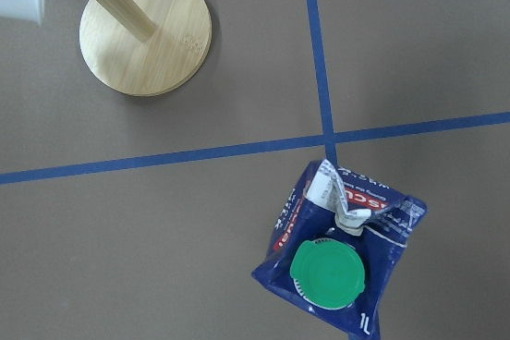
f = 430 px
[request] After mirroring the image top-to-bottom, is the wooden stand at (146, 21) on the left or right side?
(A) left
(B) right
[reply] A
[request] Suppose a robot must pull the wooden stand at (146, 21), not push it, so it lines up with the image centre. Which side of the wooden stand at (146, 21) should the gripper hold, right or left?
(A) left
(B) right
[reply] B
